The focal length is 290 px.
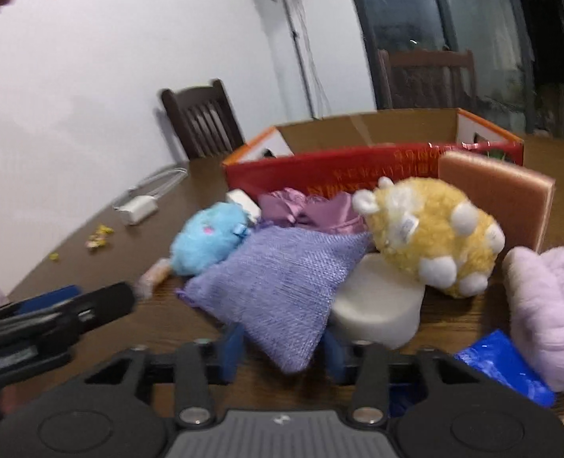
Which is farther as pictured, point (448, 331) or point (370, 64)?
point (370, 64)

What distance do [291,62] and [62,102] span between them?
5.075 ft

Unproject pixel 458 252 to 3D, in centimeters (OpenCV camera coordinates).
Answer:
(8.5, 0.9, 12.3)

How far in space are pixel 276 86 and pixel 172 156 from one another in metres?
1.17

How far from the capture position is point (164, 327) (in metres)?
0.20

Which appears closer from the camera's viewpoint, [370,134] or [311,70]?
[370,134]

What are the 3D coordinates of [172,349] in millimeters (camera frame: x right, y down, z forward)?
(-77, 82, 181)

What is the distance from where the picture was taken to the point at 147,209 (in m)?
0.47

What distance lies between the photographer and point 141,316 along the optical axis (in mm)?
221

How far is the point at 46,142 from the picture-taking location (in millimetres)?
481

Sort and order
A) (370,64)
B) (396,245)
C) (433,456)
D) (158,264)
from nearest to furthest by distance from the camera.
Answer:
(433,456) < (396,245) < (158,264) < (370,64)

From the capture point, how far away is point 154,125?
2.682 ft

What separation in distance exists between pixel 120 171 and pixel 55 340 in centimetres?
72.9

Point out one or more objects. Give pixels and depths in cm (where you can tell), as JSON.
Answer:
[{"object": "fluffy lilac band", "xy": [550, 314]}, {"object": "orange sponge", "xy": [495, 200], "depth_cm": 17.0}, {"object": "white foam puck", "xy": [376, 311], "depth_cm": 13.2}, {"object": "blue packet", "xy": [503, 365], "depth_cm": 8.8}, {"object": "yellow plush", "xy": [432, 232], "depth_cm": 11.8}, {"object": "blue plush", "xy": [207, 244], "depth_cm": 24.1}]

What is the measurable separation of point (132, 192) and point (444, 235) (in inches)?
28.22

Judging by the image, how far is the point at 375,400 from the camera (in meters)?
0.06

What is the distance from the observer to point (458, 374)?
2.66 inches

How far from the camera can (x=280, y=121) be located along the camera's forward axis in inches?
71.18
